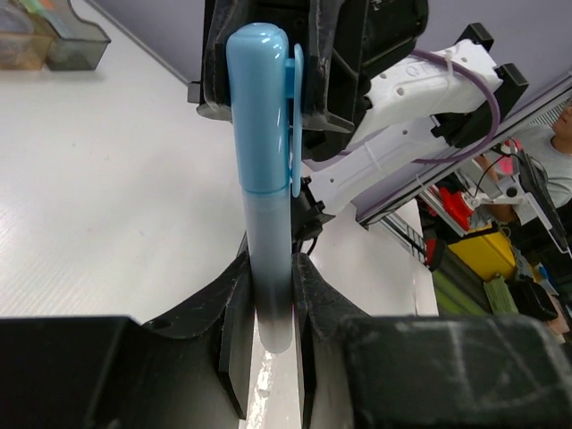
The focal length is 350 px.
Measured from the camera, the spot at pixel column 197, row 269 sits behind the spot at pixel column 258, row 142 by 41.4 cm.
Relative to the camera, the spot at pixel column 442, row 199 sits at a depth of 147.2 cm.
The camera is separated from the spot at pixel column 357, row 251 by 83.4 cm.
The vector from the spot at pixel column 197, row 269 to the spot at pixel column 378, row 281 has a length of 48.0 cm.
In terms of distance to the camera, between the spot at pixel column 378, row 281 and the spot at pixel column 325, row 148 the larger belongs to the spot at pixel column 378, row 281.
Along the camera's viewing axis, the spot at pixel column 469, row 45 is 37.4 cm out.
